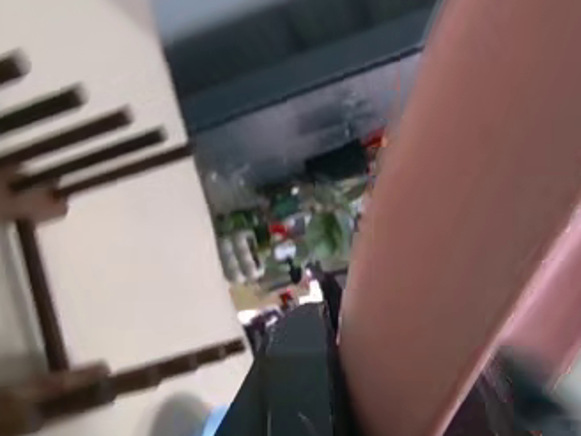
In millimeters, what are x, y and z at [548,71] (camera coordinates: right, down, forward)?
(23, -13, 62)

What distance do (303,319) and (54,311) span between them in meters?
0.269

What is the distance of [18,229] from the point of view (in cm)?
32.7

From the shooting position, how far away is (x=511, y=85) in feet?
0.213

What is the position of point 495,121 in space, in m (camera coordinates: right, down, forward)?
(0.019, -0.009, 0.066)

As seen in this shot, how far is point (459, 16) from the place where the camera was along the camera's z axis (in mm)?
71

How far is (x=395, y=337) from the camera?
0.216 ft

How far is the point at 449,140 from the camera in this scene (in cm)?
6.9

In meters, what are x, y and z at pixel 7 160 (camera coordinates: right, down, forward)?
(-0.121, -0.025, 0.300)

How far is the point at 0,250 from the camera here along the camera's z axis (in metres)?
0.309

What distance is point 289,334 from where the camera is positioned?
0.080 meters

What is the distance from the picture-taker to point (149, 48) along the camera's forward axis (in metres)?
0.662

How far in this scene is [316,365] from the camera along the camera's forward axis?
0.073 meters
